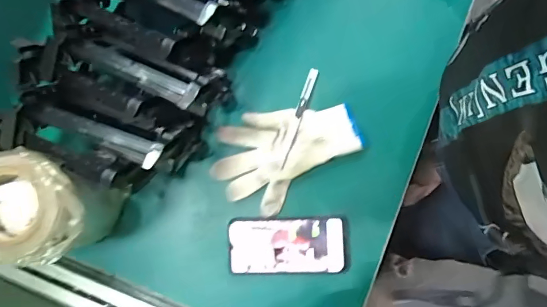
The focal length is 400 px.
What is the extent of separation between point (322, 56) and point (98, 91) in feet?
1.050

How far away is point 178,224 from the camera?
60.1 centimetres

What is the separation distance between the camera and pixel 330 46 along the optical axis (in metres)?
0.622

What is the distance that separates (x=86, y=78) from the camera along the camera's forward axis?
1.618 feet

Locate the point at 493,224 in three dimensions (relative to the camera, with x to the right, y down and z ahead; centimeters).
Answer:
(23.9, 7.7, 43.9)

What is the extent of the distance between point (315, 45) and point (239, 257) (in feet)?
1.094

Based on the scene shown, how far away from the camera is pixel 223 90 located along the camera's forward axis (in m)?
0.534

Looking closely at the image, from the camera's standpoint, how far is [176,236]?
0.601 m

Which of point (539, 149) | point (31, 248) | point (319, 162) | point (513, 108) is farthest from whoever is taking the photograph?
point (319, 162)

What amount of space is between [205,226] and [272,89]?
0.227 meters

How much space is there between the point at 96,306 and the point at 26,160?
22.5 centimetres

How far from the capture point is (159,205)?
0.598 m

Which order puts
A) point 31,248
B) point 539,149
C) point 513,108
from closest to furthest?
point 539,149
point 513,108
point 31,248

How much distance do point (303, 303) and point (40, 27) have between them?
0.983 m

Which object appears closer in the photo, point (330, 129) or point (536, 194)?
point (536, 194)

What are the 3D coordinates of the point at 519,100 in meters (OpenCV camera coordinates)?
(0.182, -0.039, 0.299)

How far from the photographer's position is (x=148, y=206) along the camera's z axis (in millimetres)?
596

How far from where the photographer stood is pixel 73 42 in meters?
0.455

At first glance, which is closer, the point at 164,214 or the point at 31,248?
the point at 31,248

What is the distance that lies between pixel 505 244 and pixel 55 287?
566mm

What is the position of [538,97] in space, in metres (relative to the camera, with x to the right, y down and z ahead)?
(0.187, -0.040, 0.286)

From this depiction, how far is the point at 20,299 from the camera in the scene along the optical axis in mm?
587
